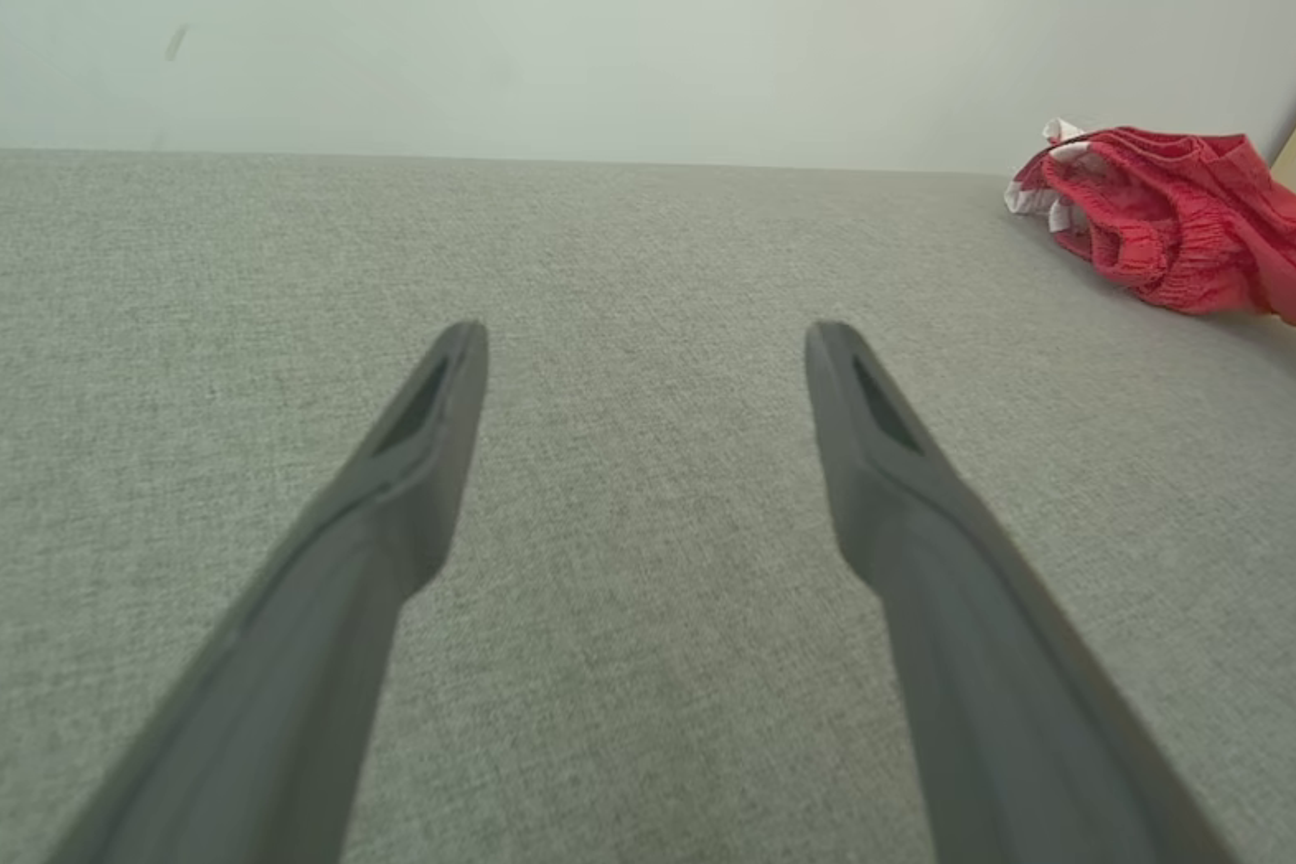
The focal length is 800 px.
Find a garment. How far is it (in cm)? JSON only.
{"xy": [1161, 205], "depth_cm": 37.8}
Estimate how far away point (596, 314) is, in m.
0.255
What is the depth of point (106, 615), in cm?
13.7
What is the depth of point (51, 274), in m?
0.211
